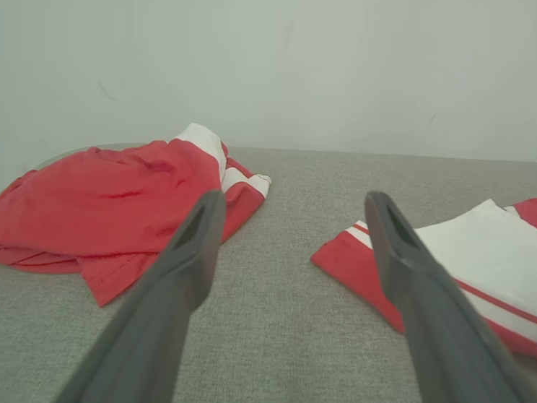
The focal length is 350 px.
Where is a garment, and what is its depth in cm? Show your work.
Pixel: (87, 217)
Endpoints: (13, 267), (227, 151)
Apparent span = √((227 − 13)² + (267 − 151)²) = 243 px
Real span ≈ 19.7 cm
Depth = focal length × real span ÷ apparent span = 350 × 19.7 ÷ 243 = 28.4 cm
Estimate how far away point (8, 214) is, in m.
0.271
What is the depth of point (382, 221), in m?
0.093
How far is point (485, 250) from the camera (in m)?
0.244
